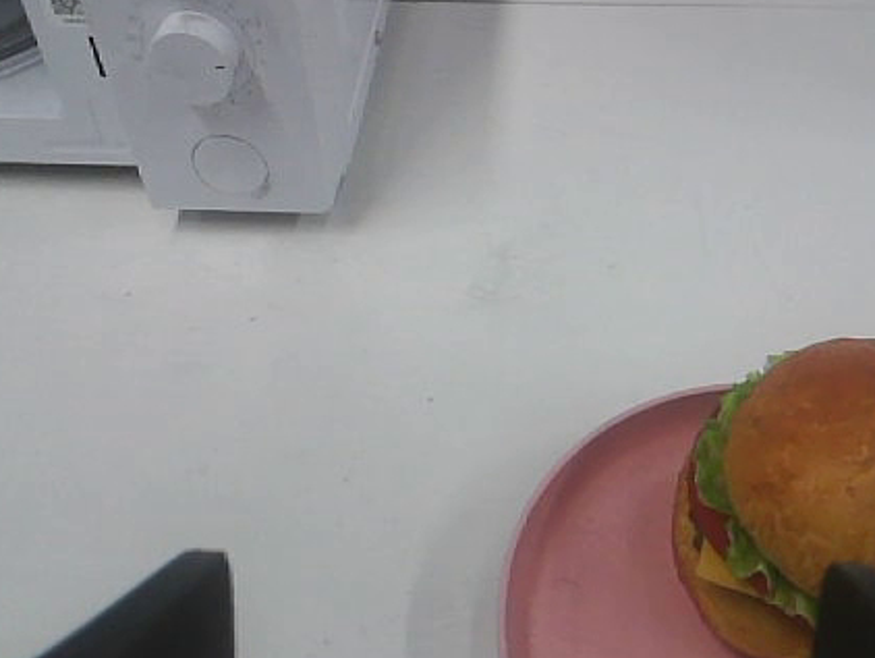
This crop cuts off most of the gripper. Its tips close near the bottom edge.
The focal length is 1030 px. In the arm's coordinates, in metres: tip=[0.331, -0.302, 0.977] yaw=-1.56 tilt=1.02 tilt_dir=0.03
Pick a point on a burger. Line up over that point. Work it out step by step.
Burger: at (865, 495)
Spot straight below the gripper: below the image
Error right in the image ≈ 0.098 m
Error up in the image ≈ 0.108 m
Image right, in the arm's axes = (cos(yaw), sin(yaw)) = (cos(-1.56), sin(-1.56)) = (0.011, -1.000)
Image up, in the arm's axes = (-sin(yaw), cos(yaw)) = (1.000, 0.011)
Move = error right × image right + error up × image up = 0.098 × (0.011, -1.000) + 0.108 × (1.000, 0.011) = (0.109, -0.097) m
New position = tip + move = (0.331, -0.302) + (0.109, -0.097) = (0.440, -0.399) m
Distance to move = √(0.109² + (-0.097)²) = 0.146 m
Lined up to begin with (within 0.02 m)? 0.146 ≥ 0.02, so no
